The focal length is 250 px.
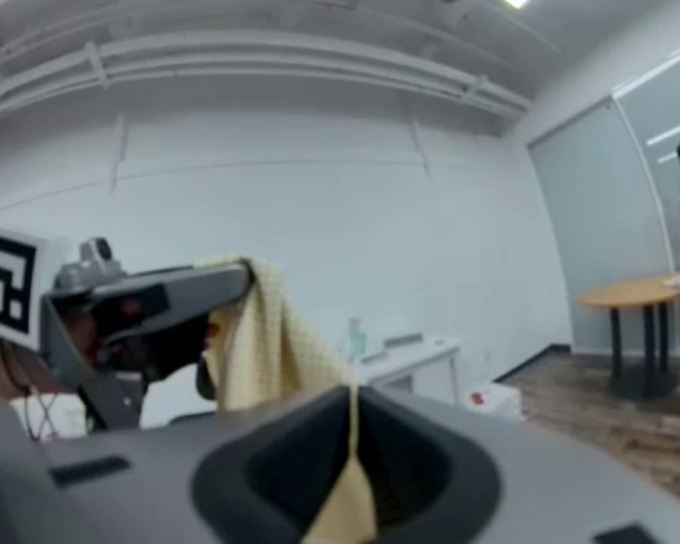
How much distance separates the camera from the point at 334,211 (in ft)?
5.92

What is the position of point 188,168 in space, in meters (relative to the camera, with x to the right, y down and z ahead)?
(-1.070, -0.716, 1.557)

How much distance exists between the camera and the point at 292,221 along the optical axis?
1.71 metres

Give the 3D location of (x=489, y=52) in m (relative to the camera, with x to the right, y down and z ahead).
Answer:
(1.569, -2.346, 1.882)

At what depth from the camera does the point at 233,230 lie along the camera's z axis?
159.2 centimetres

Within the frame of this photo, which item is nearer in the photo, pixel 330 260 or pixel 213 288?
pixel 213 288

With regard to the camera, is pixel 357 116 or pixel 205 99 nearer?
pixel 205 99

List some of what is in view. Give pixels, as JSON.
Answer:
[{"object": "cloth", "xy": [344, 504]}]

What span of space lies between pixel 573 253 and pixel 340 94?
9.266 feet

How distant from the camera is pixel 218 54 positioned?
1.25 meters

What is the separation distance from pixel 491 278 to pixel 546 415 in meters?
1.27

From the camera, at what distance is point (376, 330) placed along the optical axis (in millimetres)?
1767

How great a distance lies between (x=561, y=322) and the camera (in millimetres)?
2187

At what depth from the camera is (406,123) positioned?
7.152 ft

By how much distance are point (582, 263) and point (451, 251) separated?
1487 millimetres

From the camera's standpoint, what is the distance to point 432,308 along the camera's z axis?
1.92m

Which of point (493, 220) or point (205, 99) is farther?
point (493, 220)

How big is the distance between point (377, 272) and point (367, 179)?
744 mm
